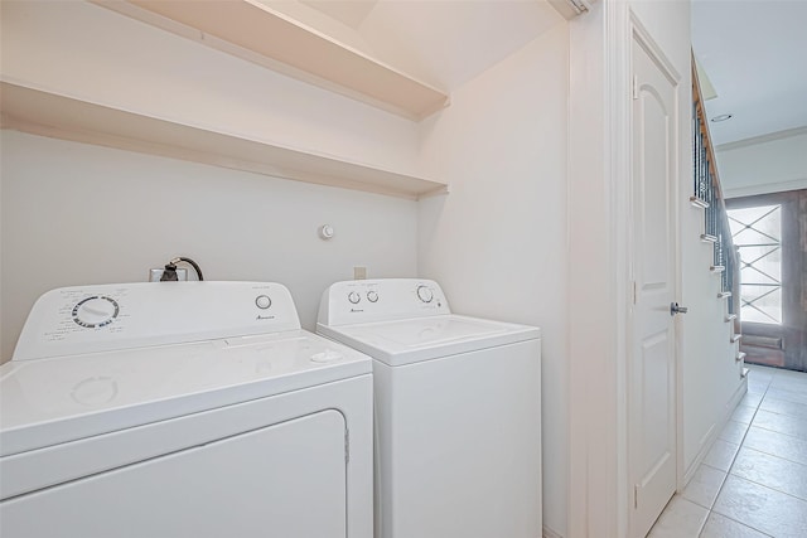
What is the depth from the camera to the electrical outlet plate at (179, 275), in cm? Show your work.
Edge pixels: (148, 275), (188, 275)
Real size across the view ≈ 14.7 cm
Size in the image = 188 - 148 = 40 px
Focal length ≈ 320 px
Depth = focal length × real size / size in the image = 320 × 14.7 / 40 = 117.6 cm
